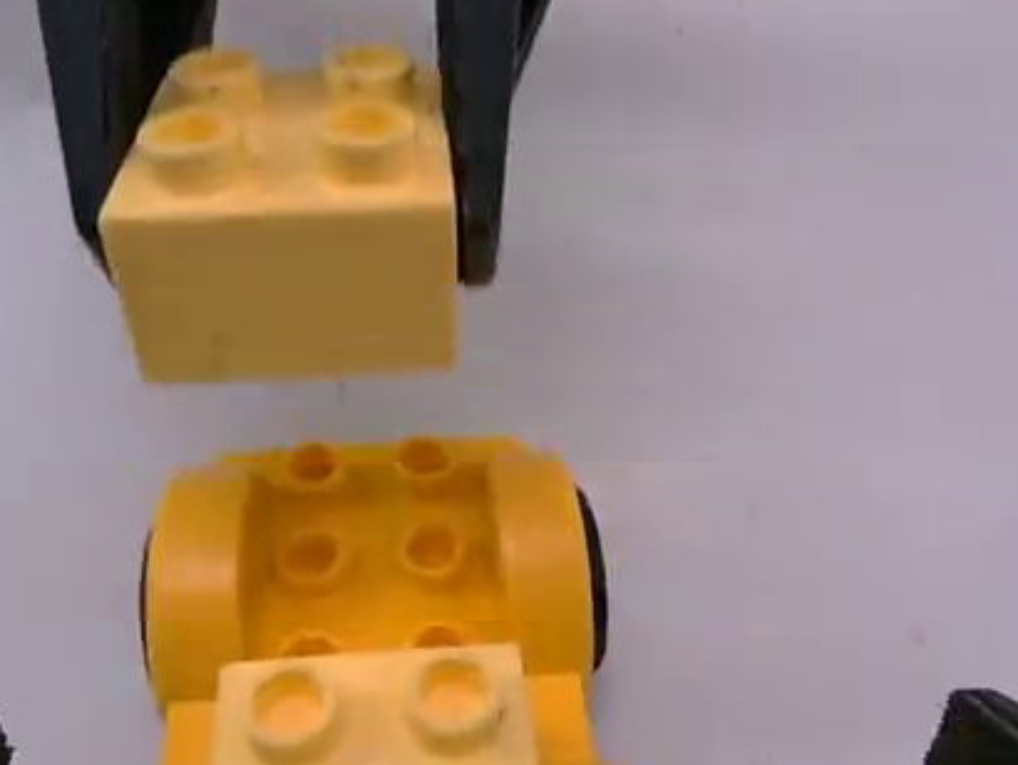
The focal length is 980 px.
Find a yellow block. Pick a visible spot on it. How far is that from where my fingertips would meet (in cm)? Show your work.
Where the fingertips would meet: pixel (474, 751), depth ≈ 9.5 cm
Yellow block: pixel (291, 296), depth ≈ 9.1 cm
Ahead = object depth - fingertip depth = 9.1 - 9.5 = -0.4 cm
Right of the fingertips ≈ -1.7 cm
Down from the fingertips ≈ -4.4 cm
Straight-line distance = sqrt(ahead^2 + right^2 + down^2) = sqrt((-0.4)^2 + (-1.7)^2 + (-4.4)^2) = 4.7 cm
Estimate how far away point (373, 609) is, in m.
0.13
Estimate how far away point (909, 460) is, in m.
0.17
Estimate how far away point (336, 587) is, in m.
0.13
